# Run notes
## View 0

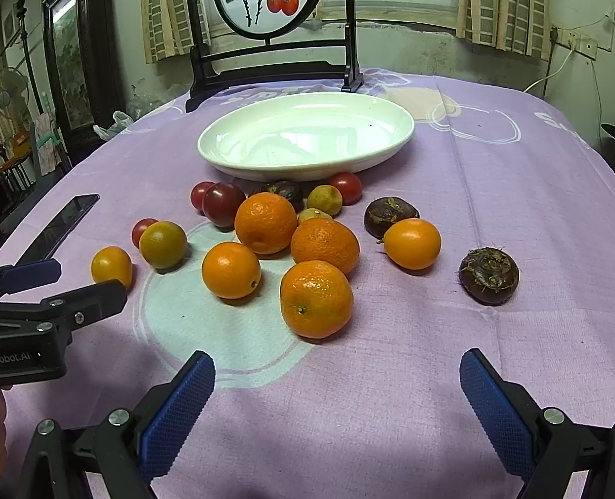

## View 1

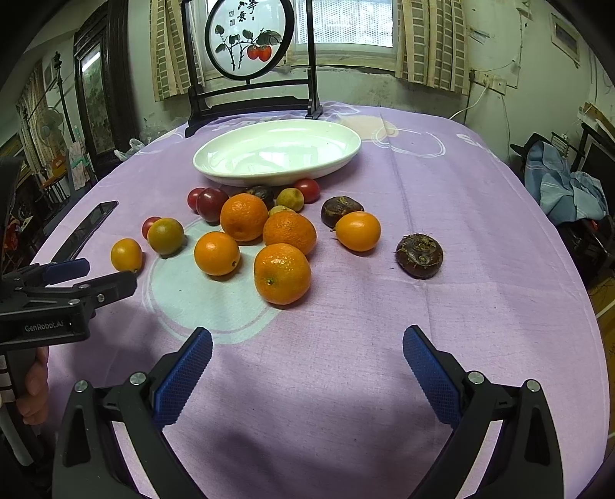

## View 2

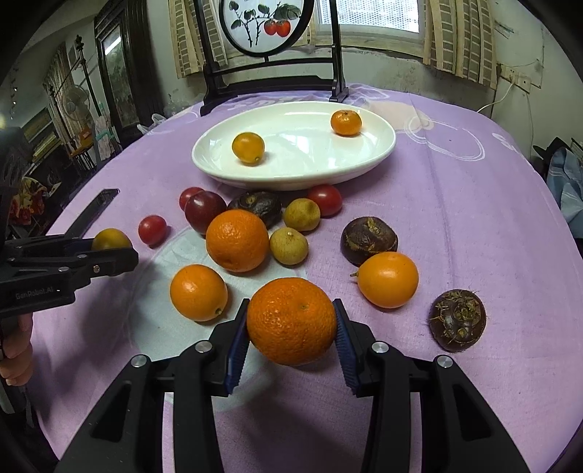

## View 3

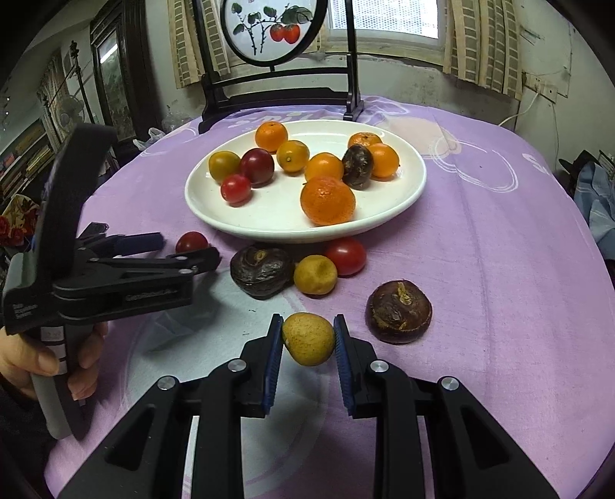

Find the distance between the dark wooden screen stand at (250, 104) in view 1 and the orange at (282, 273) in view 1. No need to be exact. The distance is about 23 in.
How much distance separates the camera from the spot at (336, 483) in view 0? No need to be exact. Depth: 4 in.
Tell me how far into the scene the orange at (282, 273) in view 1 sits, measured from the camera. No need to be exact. Estimated at 6 in.
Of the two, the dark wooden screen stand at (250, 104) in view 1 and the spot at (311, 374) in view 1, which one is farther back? The more distant is the dark wooden screen stand at (250, 104) in view 1.
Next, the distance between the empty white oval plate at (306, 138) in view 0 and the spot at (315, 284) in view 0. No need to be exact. Just about 10 in.
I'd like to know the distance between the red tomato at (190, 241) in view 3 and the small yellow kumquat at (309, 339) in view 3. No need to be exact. Roughly 5 in in a straight line.
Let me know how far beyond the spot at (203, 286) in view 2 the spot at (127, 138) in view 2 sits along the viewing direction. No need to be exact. The spot at (127, 138) in view 2 sits 45 in further back.
